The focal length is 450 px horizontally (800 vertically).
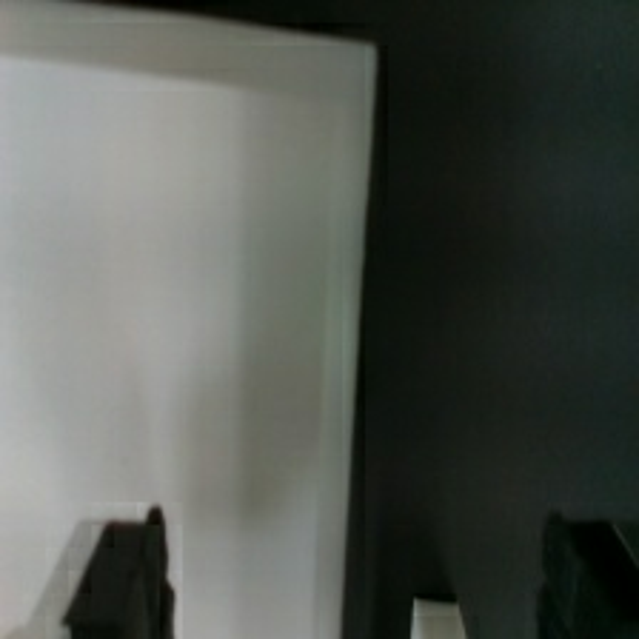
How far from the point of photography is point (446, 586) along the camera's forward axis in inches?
8.28

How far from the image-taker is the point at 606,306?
18.8 centimetres

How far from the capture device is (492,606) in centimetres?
21.2

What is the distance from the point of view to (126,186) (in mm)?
183

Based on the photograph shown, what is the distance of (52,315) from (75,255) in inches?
0.74

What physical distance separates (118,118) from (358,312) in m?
0.105

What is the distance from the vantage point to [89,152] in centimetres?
18.1

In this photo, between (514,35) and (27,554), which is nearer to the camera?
(514,35)

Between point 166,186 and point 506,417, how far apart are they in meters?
0.153

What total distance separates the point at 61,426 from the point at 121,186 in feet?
0.225

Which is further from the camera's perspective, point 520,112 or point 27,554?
point 27,554

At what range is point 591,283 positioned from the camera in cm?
18.7

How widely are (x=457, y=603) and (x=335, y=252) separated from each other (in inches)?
4.35

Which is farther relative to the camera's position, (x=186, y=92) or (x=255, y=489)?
(x=255, y=489)

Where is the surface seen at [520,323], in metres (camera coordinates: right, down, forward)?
(0.082, 0.002, 0.190)

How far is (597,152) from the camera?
0.586ft

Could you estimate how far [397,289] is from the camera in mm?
187

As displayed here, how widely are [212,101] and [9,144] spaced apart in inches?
3.27

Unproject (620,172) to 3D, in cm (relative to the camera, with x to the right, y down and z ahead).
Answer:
(11.8, -3.2, 18.0)

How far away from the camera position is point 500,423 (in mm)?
197

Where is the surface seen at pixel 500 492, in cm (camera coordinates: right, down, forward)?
(7.9, 4.5, 20.2)
